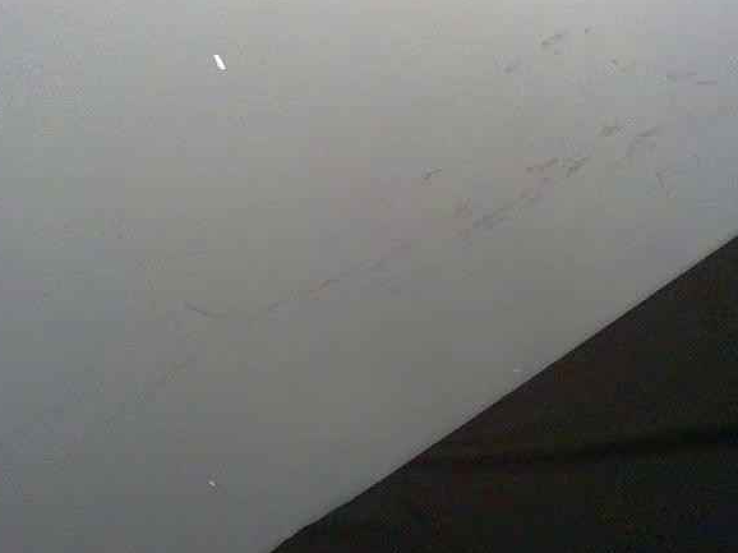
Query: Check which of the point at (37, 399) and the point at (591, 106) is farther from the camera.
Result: point at (591, 106)
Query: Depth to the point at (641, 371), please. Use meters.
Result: 0.442
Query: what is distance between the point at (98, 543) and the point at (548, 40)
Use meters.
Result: 0.580
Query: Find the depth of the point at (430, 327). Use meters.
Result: 0.463
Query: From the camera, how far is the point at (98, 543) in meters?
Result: 0.410
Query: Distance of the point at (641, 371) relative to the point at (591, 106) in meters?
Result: 0.252
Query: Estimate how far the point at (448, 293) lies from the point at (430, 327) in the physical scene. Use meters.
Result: 0.036
